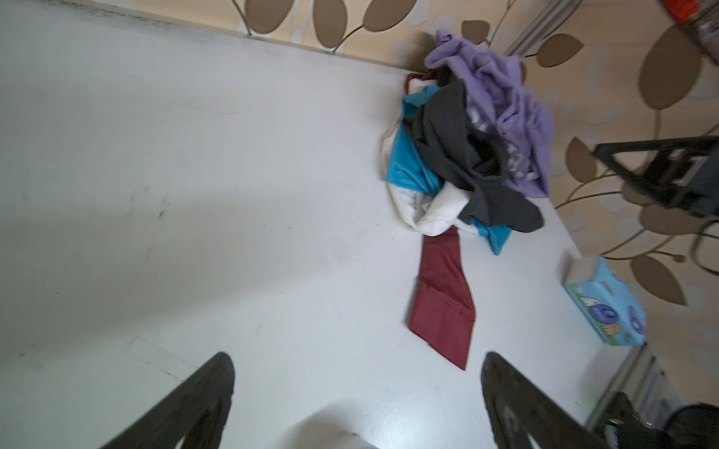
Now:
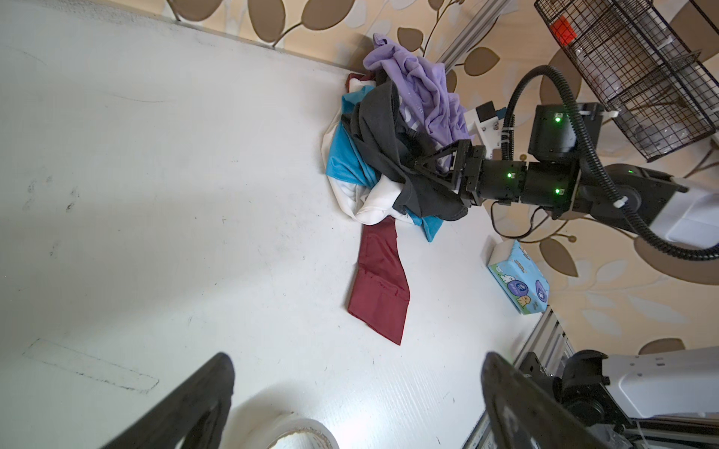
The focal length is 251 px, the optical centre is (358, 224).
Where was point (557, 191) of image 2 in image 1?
moved
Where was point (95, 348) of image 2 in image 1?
[179, 349]
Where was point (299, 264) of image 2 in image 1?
[359, 275]
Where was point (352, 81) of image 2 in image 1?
[412, 81]
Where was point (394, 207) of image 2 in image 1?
[460, 216]
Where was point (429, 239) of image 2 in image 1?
[496, 252]
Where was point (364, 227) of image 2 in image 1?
[425, 238]
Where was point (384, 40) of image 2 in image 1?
[449, 36]
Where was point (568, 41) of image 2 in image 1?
[688, 16]
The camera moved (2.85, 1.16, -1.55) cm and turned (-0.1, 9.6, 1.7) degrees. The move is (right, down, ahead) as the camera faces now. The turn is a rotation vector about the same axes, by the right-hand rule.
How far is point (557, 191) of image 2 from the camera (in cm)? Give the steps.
Match in image 1: it moved, so can't triangulate
Depth by eye ≈ 34.0 cm
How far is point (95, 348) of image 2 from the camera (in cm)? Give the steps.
Match in image 1: (179, 349)
Lens distortion: small, but non-square pixels can throw off triangulation
Depth by eye ≈ 20.4 cm
